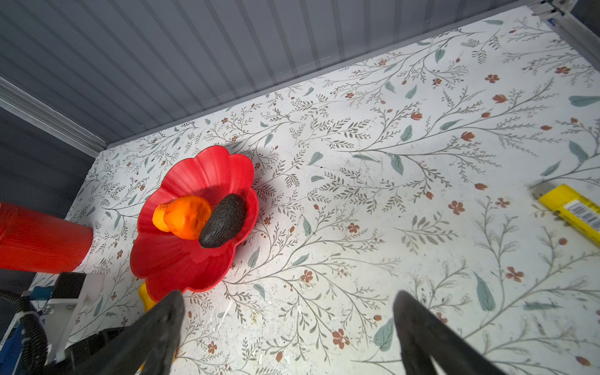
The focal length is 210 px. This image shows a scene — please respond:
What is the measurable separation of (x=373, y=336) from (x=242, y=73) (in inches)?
21.45

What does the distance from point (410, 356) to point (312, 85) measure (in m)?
0.463

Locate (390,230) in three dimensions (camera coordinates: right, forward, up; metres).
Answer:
(0.134, 0.280, -0.059)

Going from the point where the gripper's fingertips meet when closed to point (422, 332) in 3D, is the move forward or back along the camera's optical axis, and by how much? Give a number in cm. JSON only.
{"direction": "back", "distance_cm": 2.0}

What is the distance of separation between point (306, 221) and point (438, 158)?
208mm

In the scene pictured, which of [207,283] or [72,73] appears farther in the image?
[72,73]

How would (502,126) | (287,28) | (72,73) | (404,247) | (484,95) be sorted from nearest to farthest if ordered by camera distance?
1. (404,247)
2. (502,126)
3. (484,95)
4. (287,28)
5. (72,73)

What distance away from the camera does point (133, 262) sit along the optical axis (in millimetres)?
351

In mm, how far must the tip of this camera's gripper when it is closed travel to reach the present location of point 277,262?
230

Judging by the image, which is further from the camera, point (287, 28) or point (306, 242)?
point (287, 28)

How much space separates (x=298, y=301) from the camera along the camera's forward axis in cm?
28.2

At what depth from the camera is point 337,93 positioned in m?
0.424

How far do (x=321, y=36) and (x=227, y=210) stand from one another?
388 mm

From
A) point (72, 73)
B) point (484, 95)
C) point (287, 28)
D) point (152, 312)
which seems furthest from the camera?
point (72, 73)

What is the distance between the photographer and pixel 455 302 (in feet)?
0.740

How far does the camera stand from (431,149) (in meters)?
0.307

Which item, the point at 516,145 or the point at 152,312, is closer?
the point at 152,312

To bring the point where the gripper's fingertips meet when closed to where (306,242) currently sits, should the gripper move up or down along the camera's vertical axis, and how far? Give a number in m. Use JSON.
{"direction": "down", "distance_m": 0.032}

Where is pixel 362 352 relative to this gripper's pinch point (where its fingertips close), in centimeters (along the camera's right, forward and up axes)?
(8.3, 14.1, -12.7)

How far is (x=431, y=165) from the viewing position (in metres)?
0.297

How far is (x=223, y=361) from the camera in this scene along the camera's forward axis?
0.282 metres

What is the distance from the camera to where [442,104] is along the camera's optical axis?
332 mm

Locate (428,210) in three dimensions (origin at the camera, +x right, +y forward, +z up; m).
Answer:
(0.181, 0.274, -0.034)

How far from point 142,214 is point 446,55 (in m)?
0.619

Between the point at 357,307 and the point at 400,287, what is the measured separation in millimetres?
56

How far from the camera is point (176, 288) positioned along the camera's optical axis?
12.64 inches

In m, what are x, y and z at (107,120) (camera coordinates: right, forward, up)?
(-0.561, 0.648, 0.180)
